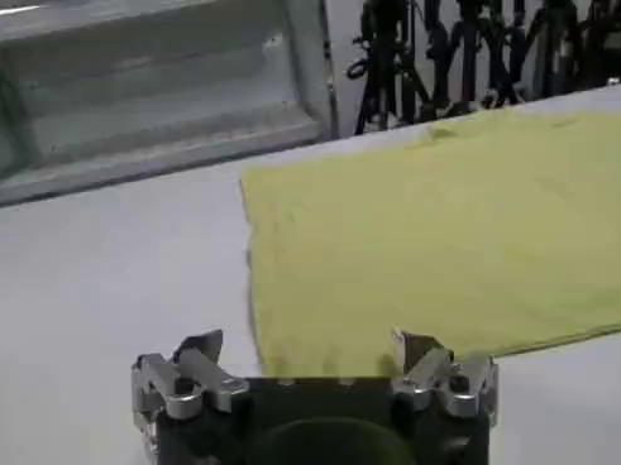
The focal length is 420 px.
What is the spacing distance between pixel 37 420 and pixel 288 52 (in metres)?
1.353

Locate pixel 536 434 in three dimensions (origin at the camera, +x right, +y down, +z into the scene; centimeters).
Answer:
(9.9, 8.8, 18.7)

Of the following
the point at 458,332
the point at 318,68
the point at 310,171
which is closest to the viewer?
the point at 458,332

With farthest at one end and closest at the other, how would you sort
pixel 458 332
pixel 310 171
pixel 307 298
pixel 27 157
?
1. pixel 27 157
2. pixel 310 171
3. pixel 307 298
4. pixel 458 332

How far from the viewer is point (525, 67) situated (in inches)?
59.62

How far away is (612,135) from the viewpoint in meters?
0.508

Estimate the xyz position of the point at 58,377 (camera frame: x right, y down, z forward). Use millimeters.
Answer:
(-162, 94, 256)

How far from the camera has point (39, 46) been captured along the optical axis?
4.066ft

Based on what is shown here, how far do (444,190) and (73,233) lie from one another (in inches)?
16.82

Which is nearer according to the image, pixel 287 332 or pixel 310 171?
pixel 287 332

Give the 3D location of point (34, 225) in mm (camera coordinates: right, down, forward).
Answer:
(-367, -9, 529)

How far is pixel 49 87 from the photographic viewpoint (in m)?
1.289

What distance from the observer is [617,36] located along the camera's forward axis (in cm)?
133.6

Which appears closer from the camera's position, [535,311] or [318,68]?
[535,311]

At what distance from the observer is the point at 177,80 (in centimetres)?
135.6

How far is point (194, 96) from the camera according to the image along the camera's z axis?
54.55 inches

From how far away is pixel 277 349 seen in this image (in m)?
0.255

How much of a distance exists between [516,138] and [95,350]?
535 millimetres

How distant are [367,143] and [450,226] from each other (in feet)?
1.014

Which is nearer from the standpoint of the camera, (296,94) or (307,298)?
(307,298)

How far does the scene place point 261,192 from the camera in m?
0.513

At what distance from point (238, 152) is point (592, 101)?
0.764 metres

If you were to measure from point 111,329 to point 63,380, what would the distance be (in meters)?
0.052
